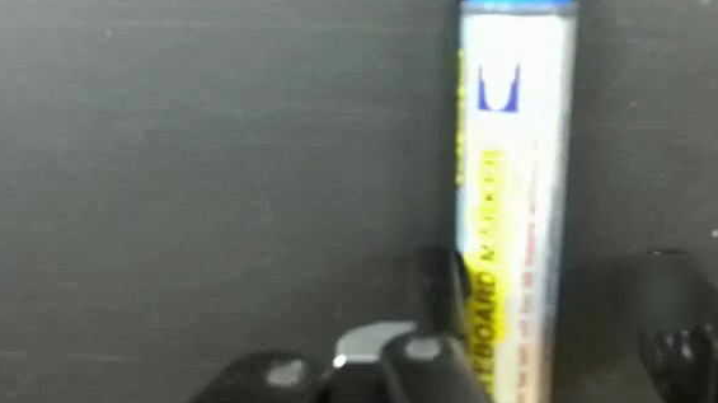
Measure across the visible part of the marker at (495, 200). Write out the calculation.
True size ≈ 1.8 cm
Endpoints: (455, 197), (563, 205)
Apparent size = √((563 - 455)² + (205 - 197)²) = 108 px
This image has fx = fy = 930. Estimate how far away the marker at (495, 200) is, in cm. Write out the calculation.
Distance from the camera = focal length · true size / apparent size = 930 · 1.8 / 108 = 15.5 cm
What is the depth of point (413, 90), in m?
0.166
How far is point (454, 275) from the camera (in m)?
0.154
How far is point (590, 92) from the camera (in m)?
0.166
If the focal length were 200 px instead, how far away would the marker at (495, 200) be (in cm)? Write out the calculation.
Distance from the camera = focal length · true size / apparent size = 200 · 1.8 / 108 = 3.3 cm
